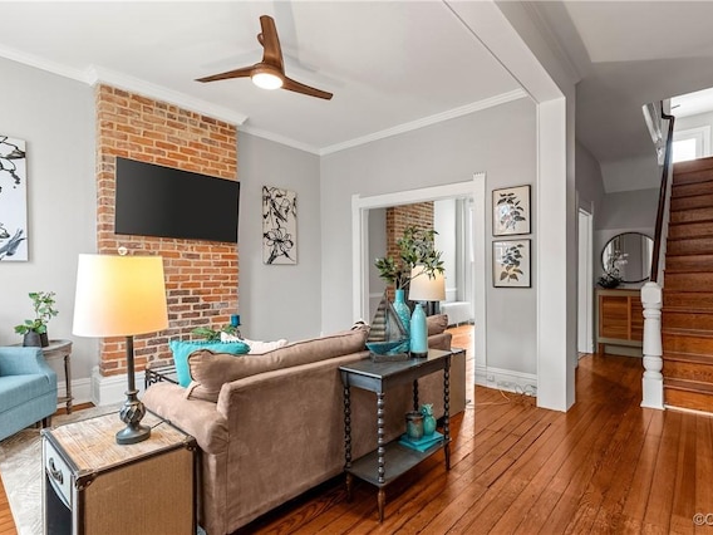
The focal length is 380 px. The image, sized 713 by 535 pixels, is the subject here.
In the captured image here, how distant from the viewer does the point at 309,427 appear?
6.31 feet

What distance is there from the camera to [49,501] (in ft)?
5.40

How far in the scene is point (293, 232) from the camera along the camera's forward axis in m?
5.10

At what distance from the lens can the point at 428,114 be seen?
4184mm

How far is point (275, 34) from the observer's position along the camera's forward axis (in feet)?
7.70

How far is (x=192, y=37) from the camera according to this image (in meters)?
2.84

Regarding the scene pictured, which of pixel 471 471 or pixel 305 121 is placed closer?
pixel 471 471

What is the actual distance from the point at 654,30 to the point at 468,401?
10.4 feet

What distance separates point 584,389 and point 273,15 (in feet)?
13.6

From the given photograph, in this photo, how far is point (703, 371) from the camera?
10.3 ft

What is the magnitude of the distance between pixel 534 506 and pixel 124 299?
2119 mm

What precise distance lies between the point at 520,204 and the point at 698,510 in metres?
2.52

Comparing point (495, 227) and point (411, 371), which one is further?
point (495, 227)

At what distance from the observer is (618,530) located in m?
1.71

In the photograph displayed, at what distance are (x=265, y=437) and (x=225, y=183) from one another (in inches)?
123

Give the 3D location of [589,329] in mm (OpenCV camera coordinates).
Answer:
(3160, 841, 5089)

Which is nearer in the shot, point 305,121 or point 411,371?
point 411,371

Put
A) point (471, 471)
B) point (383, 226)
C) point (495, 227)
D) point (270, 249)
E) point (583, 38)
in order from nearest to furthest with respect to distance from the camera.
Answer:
point (471, 471) → point (583, 38) → point (495, 227) → point (270, 249) → point (383, 226)

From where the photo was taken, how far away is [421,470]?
2284 mm

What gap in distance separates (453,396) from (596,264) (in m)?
3.80

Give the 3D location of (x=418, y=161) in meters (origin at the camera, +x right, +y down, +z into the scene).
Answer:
(0.72, -1.23, 4.43)

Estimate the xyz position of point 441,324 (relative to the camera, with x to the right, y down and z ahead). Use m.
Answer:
(0.66, 0.44, 2.97)

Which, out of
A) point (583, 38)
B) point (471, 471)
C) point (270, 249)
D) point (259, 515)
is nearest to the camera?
point (259, 515)
